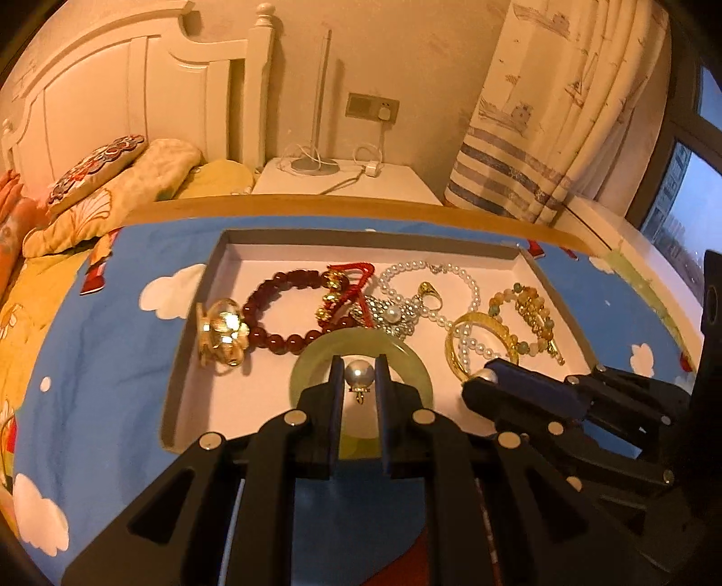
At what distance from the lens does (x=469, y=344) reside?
0.628ft

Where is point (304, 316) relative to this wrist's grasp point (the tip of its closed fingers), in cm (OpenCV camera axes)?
(-3.8, -2.1, 6.1)

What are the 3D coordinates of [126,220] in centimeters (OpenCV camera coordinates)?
(-29.1, -9.5, 24.5)

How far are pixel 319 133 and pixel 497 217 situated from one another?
714 mm

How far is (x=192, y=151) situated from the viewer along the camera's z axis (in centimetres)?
68.3

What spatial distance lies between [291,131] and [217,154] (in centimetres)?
26.7

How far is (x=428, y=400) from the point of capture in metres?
0.147

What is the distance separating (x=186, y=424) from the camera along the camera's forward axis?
0.366 feet

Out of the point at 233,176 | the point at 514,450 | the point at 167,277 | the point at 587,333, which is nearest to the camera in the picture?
the point at 514,450

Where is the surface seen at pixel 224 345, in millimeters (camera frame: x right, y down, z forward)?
(-81, 30, 151)

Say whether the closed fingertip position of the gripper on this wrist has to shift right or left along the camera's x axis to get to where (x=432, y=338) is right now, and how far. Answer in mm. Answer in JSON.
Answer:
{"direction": "right", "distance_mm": 52}

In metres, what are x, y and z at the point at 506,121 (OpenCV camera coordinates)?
(0.389, -0.466, 0.555)

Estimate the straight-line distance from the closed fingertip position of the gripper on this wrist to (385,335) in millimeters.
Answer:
41

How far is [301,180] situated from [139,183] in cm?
45.1

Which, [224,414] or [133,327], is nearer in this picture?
[224,414]

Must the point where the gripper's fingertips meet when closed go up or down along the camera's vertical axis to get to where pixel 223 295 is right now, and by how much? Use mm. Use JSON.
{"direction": "up", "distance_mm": 36}

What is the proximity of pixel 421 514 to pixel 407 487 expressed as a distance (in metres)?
0.018

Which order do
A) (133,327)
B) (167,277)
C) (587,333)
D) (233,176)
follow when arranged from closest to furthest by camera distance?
(133,327) → (167,277) → (587,333) → (233,176)

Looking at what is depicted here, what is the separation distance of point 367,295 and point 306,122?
2.796ft

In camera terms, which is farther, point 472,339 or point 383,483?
point 472,339

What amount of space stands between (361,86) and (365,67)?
2.91 inches

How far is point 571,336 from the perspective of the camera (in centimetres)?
19.1

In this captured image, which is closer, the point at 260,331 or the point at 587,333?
the point at 260,331

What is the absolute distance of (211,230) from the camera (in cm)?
24.1

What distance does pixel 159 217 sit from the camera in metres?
0.255

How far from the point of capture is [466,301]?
228mm

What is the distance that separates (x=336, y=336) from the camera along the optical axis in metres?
0.161
